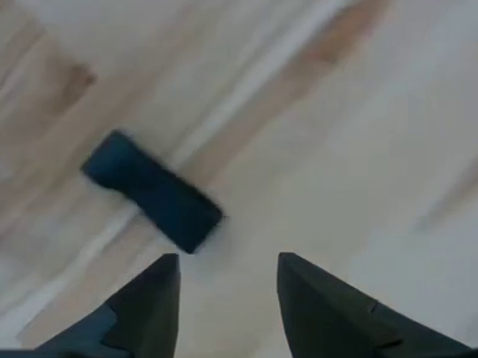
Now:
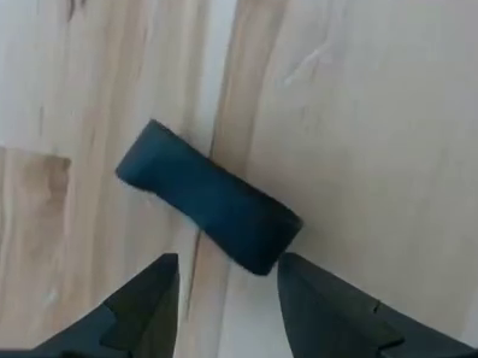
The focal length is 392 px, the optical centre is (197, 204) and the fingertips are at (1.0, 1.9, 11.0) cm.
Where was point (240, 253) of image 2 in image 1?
[173, 233]
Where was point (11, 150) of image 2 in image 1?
[49, 36]
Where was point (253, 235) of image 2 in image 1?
[187, 223]
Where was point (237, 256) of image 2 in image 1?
[171, 234]
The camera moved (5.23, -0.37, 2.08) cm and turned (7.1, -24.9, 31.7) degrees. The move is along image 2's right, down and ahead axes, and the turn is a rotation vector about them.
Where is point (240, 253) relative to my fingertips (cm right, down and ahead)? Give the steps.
Same point in image 1: (173, 233)
Lens distortion: small
Without the rotation = (173, 233) rotated by (-7.1, 24.9, -31.7) degrees = (379, 244)
Parallax in x = 379 − 240 = 139 px
Pixels from centre = 379 − 197 = 182 px
Depth = (focal length × move right − pixels from centre × move ahead) ÷ parallax = (392 × 5.23 − 182 × 2.08) ÷ 139 = (2050.16 − 378.56) ÷ 139 = 1671.6 ÷ 139 = 12.0 cm
Right of the camera = (x − centre x) × depth ÷ focal length = (240 − 197) × 12.0 ÷ 392 = 1.3 cm
Down from the camera = (y − centre y) × depth ÷ focal length = (253 − 204) × 12.0 ÷ 392 = 1.5 cm
From the fingertips = (right, down, depth) − fingertips = (1.3, 1.5, 12.0) − (1.0, 1.9, 11.0) = (0.3, -0.4, 1.0) cm
Would the fingertips close on that exact spot? maybe
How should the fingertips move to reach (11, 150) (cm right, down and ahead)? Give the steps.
Same point in image 1: (49, 36)
Lens distortion: small
Without the rotation = (49, 36) rotated by (-7.1, 24.9, -31.7) degrees = (175, 148)
Parallax in x = 175 − 11 = 164 px
Pixels from centre = 175 − 197 = -22 px
Depth = (focal length × move right − pixels from centre × move ahead) ÷ parallax = (392 × 5.23 − (-22) × 2.08) ÷ 164 = (2050.16 − (-45.76)) ÷ 164 = 2095.92 ÷ 164 = 12.8 cm
Right of the camera = (x − centre x) × depth ÷ focal length = (11 − 197) × 12.8 ÷ 392 = -6.1 cm
Down from the camera = (y − centre y) × depth ÷ focal length = (150 − 204) × 12.8 ÷ 392 = -1.8 cm
From the fingertips = (right, down, depth) − fingertips = (-6.1, -1.8, 12.8) − (1.0, 1.9, 11.0) = (-7.1, -3.7, 1.8) cm
Would the fingertips close on that exact spot? no
